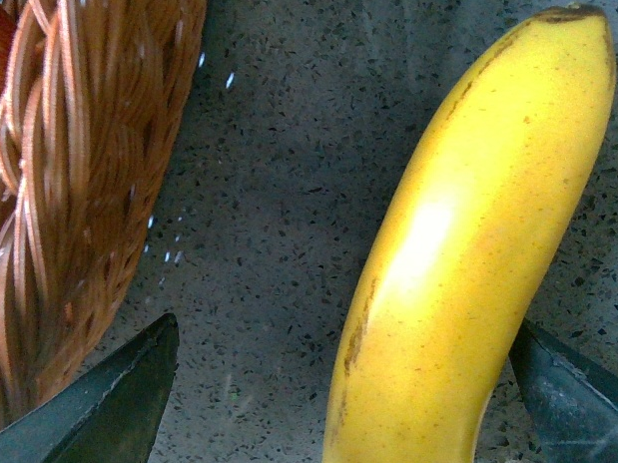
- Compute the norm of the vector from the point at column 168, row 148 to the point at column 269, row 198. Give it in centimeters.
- 3.6 cm
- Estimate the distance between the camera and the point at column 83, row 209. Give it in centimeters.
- 7.0 cm
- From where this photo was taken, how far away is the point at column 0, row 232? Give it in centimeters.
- 6.9 cm
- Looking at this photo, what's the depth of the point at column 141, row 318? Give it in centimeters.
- 14.8 cm
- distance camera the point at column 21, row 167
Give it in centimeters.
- 6.6 cm
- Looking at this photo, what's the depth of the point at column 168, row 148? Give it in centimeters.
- 12.7 cm
